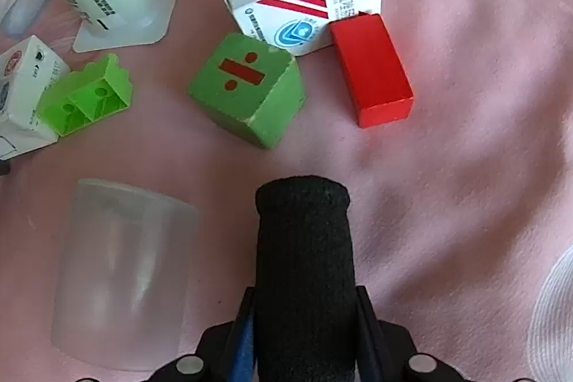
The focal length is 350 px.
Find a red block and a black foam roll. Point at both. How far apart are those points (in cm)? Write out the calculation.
Red block: at (377, 81), depth: about 11.4 cm
Black foam roll: at (306, 282), depth: about 9.5 cm
Offset in the image plane: about 6.9 cm
Depth offset = 11.4 - 9.5 = 1.9 cm
Straight-line distance = sqrt(offset in the image plane^2 + depth offset^2) = sqrt(6.9^2 + 1.9^2) = 7.2 cm
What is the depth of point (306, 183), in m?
0.102
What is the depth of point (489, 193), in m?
0.115
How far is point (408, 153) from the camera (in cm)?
12.4
